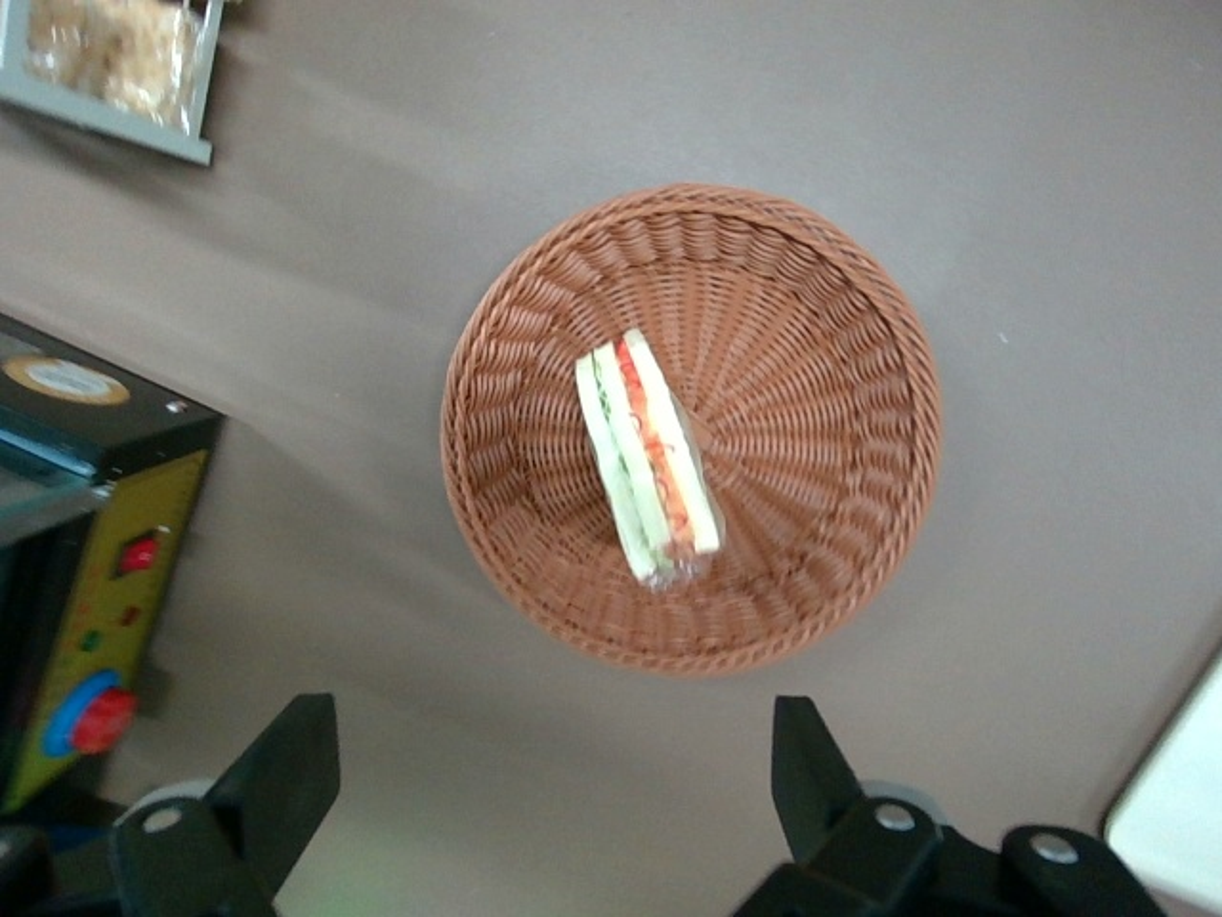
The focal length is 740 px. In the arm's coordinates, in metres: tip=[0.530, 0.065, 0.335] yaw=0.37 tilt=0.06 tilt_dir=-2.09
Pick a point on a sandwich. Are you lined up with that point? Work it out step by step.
Sandwich: at (650, 469)
Where the gripper would land: (610, 474)
Error right in the image ~ 0.022 m
Error up in the image ~ 0.003 m
Image right, in the arm's axes = (cos(yaw), sin(yaw)) = (cos(0.37), sin(0.37)) = (0.932, 0.362)
Image up, in the arm's axes = (-sin(yaw), cos(yaw)) = (-0.362, 0.932)
Move = error right * image right + error up * image up = 0.022 * (0.932, 0.362) + 0.003 * (-0.362, 0.932) = (0.019, 0.011) m
New position = tip + move = (0.530, 0.065) + (0.019, 0.011) = (0.549, 0.076) m
Distance to move = sqrt(0.019**2 + 0.011**2) = 0.022 m
Lined up (within 0.02 m)? 0.022 >= 0.02, so no
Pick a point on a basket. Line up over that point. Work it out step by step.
Basket: at (841, 344)
Where the gripper would land: (610, 474)
Error right in the image ~ 0.141 m
Error up in the image ~ 0.065 m
Image right, in the arm's axes = (cos(yaw), sin(yaw)) = (cos(0.37), sin(0.37)) = (0.932, 0.362)
Image up, in the arm's axes = (-sin(yaw), cos(yaw)) = (-0.362, 0.932)
Move = error right * image right + error up * image up = 0.141 * (0.932, 0.362) + 0.065 * (-0.362, 0.932) = (0.108, 0.112) m
New position = tip + move = (0.530, 0.065) + (0.108, 0.112) = (0.638, 0.177) m
Distance to move = sqrt(0.108**2 + 0.112**2) = 0.156 m
Lined up to begin with (within 0.02 m)? 0.156 >= 0.02, so no
